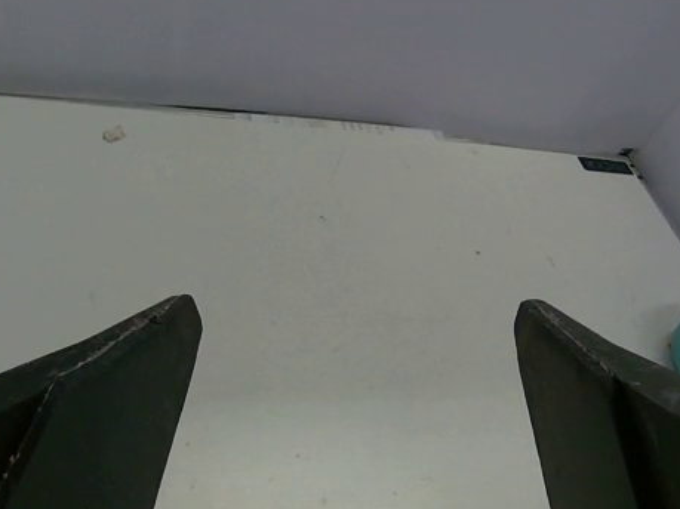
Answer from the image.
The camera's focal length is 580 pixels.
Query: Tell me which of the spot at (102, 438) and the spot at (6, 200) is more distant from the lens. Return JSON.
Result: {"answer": "spot at (6, 200)"}
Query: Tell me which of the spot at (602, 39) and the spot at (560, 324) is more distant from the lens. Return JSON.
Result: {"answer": "spot at (602, 39)"}
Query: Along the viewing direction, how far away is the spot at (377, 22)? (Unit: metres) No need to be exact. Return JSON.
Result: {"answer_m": 0.74}
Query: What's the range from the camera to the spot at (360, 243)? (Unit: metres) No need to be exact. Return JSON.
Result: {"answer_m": 0.70}
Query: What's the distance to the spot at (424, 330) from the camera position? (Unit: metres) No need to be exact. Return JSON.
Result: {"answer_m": 0.65}
